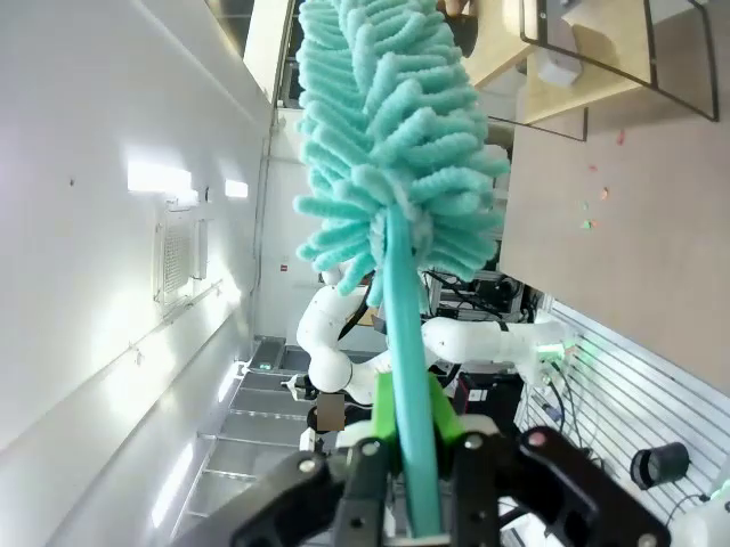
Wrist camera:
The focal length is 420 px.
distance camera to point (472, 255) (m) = 0.16
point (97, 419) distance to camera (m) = 1.91
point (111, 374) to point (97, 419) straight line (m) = 0.29
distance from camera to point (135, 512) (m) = 2.24
